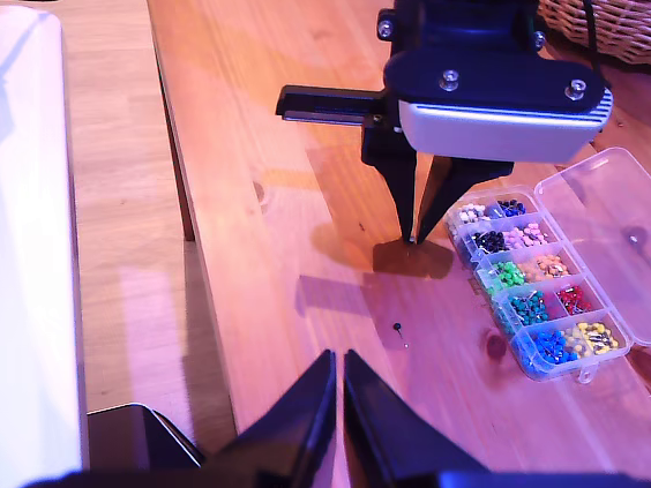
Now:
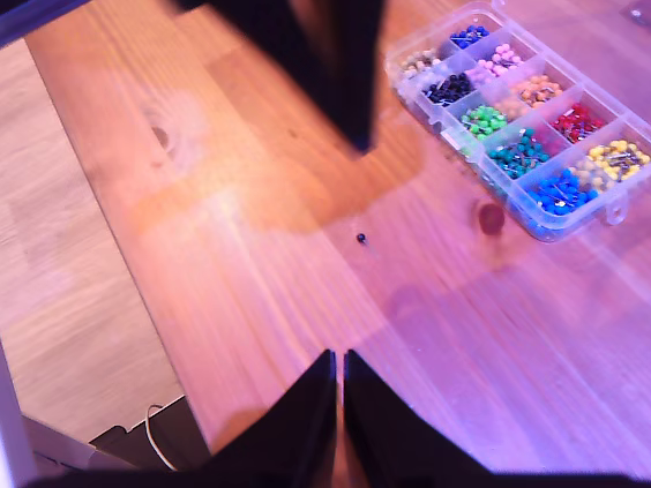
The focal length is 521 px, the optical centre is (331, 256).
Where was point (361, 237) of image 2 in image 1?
[398, 325]
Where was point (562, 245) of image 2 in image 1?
[542, 385]
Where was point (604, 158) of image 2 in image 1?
[586, 333]
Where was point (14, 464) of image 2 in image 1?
[78, 409]
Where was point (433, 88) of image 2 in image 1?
[477, 235]
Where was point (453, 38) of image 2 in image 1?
[500, 204]
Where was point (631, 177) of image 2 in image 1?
[603, 353]
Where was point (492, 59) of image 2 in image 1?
[523, 230]
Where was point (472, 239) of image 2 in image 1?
[479, 357]
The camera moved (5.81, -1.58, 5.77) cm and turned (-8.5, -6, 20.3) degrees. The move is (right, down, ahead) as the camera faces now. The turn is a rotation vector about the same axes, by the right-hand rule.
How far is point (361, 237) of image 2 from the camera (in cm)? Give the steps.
In image 1: (398, 325)
Lens distortion: small
With the camera's turn undone = (398, 325) rotated by (8.5, 6, -20.3) degrees = (459, 212)
Disparity in x = 459 - 361 = 98 px
Pixels from centre = 459 - 331 = 128 px
Depth = (focal length · move right - pixels from centre · move ahead) / disparity = (521 · 5.81 - 128 · 5.77) / 98 = (3027.01 - 738.56) / 98 = 2288.45 / 98 = 23.4 cm
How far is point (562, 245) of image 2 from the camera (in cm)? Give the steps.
In image 1: (542, 385)
Lens distortion: small
With the camera's turn undone = (542, 385) rotated by (8.5, 6, -20.3) degrees = (624, 218)
Disparity in x = 624 - 562 = 62 px
Pixels from centre = 624 - 331 = 293 px
Depth = (focal length · move right - pixels from centre · move ahead) / disparity = (521 · 5.81 - 293 · 5.77) / 62 = (3027.01 - 1690.61) / 62 = 1336.4 / 62 = 21.6 cm
